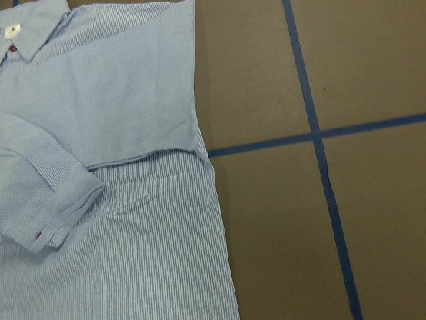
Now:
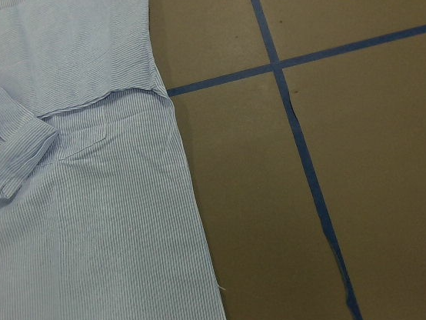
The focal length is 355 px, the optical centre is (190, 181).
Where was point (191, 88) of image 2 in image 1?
[231, 151]
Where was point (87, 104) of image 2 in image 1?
[132, 159]
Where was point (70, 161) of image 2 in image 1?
[114, 215]
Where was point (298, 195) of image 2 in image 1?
[328, 270]
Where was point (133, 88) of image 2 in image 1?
[176, 149]
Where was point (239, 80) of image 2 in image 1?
[278, 147]
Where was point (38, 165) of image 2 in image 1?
[85, 215]
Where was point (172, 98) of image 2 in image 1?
[212, 159]
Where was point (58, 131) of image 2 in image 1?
[104, 185]
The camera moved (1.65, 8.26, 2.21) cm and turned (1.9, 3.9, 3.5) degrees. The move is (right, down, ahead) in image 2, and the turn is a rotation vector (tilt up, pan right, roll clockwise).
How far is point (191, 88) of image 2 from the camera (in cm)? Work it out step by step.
Match in image 1: (231, 151)
Lens distortion: small
Without the rotation = (231, 151) rotated by (-1.9, -3.9, -3.5) degrees = (205, 161)
Shift in y = 161 - 88 = 73 px
Pixels from centre = 161 - 181 = -20 px
Depth = (focal length * move down - pixels from centre * move ahead) / shift = (355 * 8.26 - (-20) * 2.21) / 73 = (2932.3 - (-44.2)) / 73 = 2976.5 / 73 = 40.8 cm
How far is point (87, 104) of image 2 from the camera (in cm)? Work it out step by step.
Match in image 1: (132, 159)
Lens distortion: small
Without the rotation = (132, 159) rotated by (-1.9, -3.9, -3.5) degrees = (106, 175)
Shift in y = 175 - 104 = 71 px
Pixels from centre = 175 - 181 = -6 px
Depth = (focal length * move down - pixels from centre * move ahead) / shift = (355 * 8.26 - (-6) * 2.21) / 71 = (2932.3 - (-13.26)) / 71 = 2945.56 / 71 = 41.5 cm
